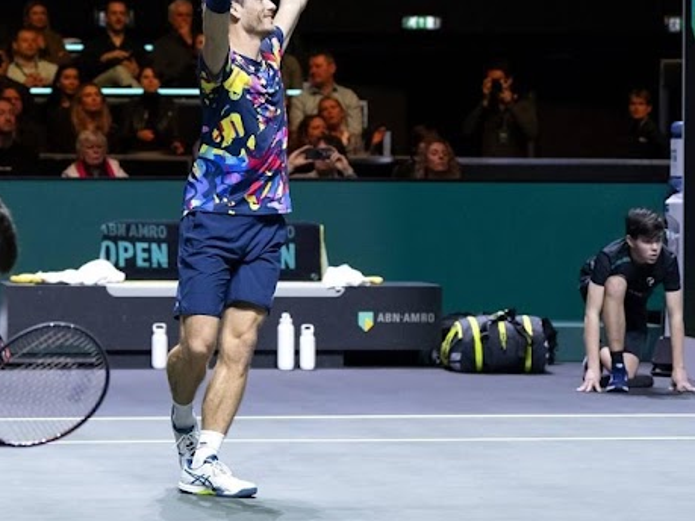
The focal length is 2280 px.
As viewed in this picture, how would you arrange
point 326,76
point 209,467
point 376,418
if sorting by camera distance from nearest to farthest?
point 209,467 → point 376,418 → point 326,76

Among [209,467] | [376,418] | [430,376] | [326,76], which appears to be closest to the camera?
[209,467]

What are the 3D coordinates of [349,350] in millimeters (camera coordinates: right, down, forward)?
(10, 617, 15649)

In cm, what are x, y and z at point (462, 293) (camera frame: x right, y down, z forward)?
(83, 24, 1655)

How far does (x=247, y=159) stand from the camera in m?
9.45

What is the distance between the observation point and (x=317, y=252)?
15.8m

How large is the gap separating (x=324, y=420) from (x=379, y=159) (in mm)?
5109

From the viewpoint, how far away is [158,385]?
14269 mm

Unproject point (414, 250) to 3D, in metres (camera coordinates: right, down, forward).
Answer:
(0.48, -0.07, 16.50)

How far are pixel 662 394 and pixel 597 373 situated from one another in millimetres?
431

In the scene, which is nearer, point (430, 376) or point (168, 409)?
point (168, 409)

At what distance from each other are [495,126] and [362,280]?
12.3 ft

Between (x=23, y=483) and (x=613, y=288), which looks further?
(x=613, y=288)

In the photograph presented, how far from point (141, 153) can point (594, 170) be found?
3.36 meters

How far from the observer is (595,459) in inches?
419

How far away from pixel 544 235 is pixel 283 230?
7.11 m

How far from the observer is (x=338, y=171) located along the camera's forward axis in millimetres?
16730

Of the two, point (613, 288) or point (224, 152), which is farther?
point (613, 288)

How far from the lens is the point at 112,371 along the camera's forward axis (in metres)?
15.1

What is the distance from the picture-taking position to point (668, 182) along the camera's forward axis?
16.3 m

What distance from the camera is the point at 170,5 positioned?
20590mm

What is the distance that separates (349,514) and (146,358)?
6.63 m

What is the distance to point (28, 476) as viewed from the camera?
10.1 meters
